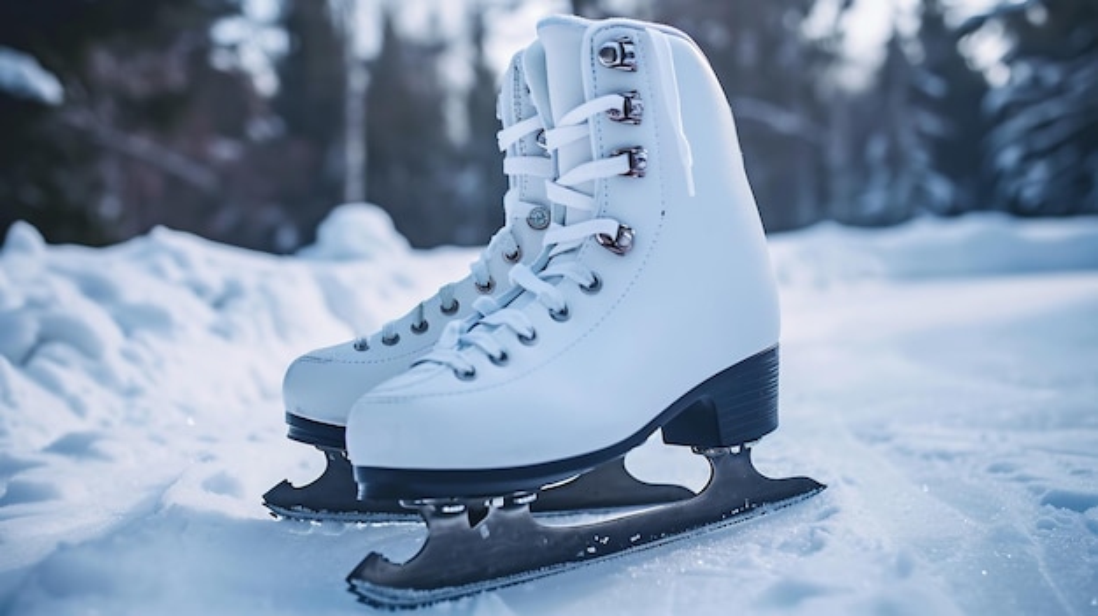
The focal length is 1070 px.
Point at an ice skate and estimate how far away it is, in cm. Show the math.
Pixel: (590, 334)
Opposite edges: (474, 592), (711, 71)
Size in pixels = sqrt((711 - 474)^2 + (592 - 71)^2) = 572 px
Real size ≈ 30.5 cm
Depth = focal length * real size / size in pixels = 1070 * 30.5 / 572 = 57.1 cm
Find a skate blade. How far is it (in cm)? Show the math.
Pixel: (551, 502)
Opposite edges: (263, 499), (691, 492)
Size in pixels = sqrt((691 - 263)^2 + (499 - 492)^2) = 428 px
Real size ≈ 25.2 cm
Depth = focal length * real size / size in pixels = 1070 * 25.2 / 428 = 63.0 cm
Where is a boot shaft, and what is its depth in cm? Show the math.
Pixel: (665, 179)
Opposite edges: (591, 21), (746, 351)
Size in pixels = sqrt((746 - 591)^2 + (351 - 21)^2) = 365 px
Real size ≈ 20.0 cm
Depth = focal length * real size / size in pixels = 1070 * 20.0 / 365 = 58.6 cm
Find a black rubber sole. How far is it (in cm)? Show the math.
Pixel: (681, 423)
Opposite edges: (362, 497), (776, 395)
Size in pixels = sqrt((776 - 362)^2 + (497 - 395)^2) = 426 px
Real size ≈ 24.2 cm
Depth = focal length * real size / size in pixels = 1070 * 24.2 / 426 = 60.8 cm
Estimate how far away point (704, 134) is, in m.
0.613
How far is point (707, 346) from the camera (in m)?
0.593
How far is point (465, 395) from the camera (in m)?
0.511
